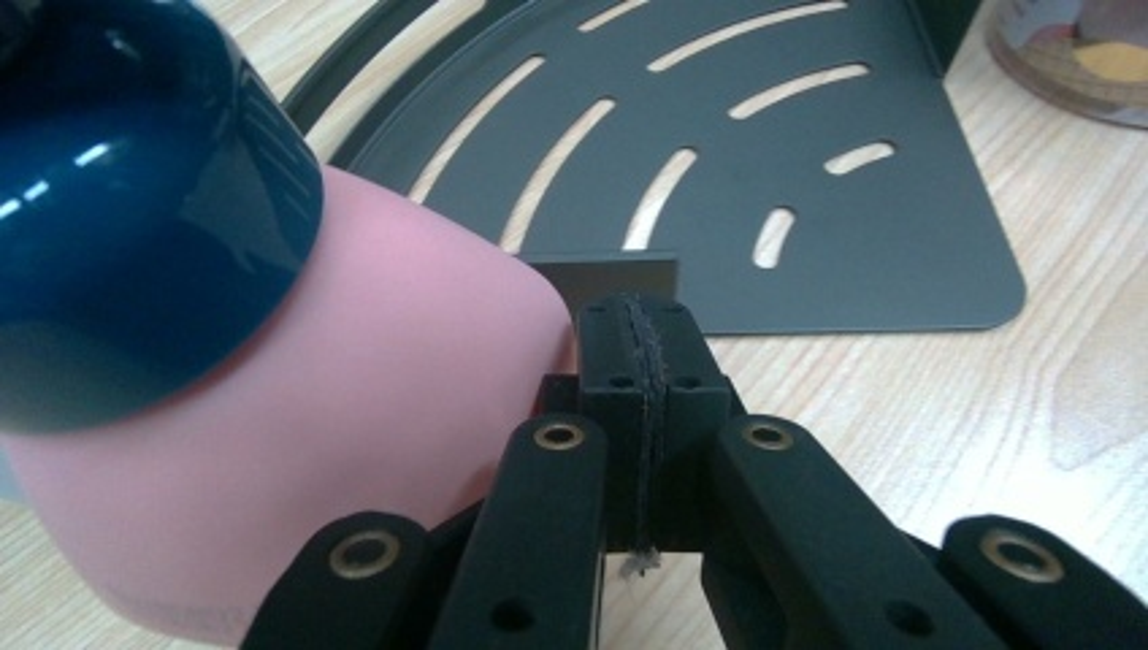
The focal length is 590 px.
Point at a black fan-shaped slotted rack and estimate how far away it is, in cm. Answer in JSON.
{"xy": [724, 90], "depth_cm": 21.9}
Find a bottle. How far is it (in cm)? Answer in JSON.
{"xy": [280, 348], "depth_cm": 8.5}
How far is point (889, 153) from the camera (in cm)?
19.6
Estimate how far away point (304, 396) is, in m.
0.087
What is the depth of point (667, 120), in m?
0.214
